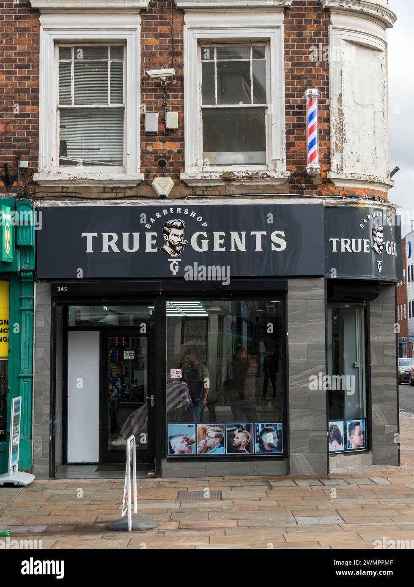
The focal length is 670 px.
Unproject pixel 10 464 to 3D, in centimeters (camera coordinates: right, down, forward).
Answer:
(-284, 248, 964)

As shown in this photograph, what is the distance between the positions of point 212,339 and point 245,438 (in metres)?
1.58

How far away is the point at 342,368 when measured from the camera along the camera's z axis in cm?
1091

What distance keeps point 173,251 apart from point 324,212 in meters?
2.38

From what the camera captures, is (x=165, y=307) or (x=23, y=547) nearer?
(x=23, y=547)

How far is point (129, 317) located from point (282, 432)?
9.83 ft

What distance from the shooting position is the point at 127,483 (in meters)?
7.30

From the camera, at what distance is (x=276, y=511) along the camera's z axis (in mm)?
7887

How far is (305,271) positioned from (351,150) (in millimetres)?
2158

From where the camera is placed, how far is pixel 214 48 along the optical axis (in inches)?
414

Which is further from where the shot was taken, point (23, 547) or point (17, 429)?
point (17, 429)

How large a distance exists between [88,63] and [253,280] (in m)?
4.33

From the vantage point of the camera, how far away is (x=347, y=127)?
1053 centimetres

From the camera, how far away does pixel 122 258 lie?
1001cm

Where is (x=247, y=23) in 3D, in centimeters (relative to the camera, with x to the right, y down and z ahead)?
(63, -420, 1032)

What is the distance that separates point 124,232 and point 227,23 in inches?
143

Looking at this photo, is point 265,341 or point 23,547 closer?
point 23,547

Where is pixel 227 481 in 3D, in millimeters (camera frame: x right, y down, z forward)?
(293, 2722, 9617)

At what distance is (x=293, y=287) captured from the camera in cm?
1008

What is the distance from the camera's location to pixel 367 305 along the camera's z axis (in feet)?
36.4

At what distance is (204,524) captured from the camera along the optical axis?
737 centimetres
